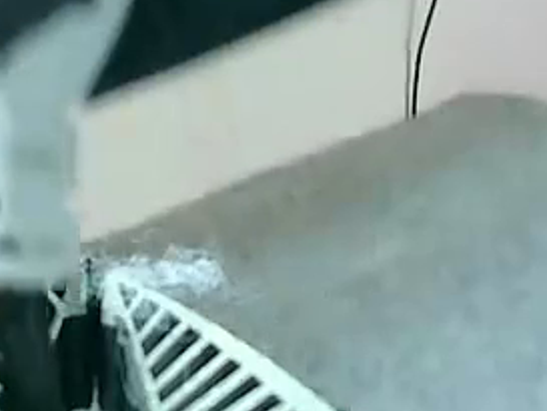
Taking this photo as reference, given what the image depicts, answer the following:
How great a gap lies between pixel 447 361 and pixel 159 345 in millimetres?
323

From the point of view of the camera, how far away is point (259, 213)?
610mm

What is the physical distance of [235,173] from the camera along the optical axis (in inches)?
26.30

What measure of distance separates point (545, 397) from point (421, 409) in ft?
0.16

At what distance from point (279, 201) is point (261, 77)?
0.324ft

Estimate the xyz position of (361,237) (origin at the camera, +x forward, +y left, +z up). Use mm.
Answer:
(562, -52, -19)

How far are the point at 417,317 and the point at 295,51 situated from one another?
0.927ft

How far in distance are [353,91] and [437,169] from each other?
0.365 ft

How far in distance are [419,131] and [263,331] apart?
1.135 feet

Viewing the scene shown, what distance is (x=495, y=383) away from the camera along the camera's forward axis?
1.313ft

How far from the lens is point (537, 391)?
15.41 inches

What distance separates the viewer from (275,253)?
54.5cm

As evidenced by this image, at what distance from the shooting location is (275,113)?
0.68 metres

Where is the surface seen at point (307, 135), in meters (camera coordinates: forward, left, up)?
(0.712, -0.026, 0.055)

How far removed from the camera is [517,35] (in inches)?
34.34

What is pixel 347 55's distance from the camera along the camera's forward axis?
72.3cm

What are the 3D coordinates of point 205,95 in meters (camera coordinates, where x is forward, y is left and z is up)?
(0.630, 0.047, 0.077)

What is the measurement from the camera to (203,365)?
0.356 feet
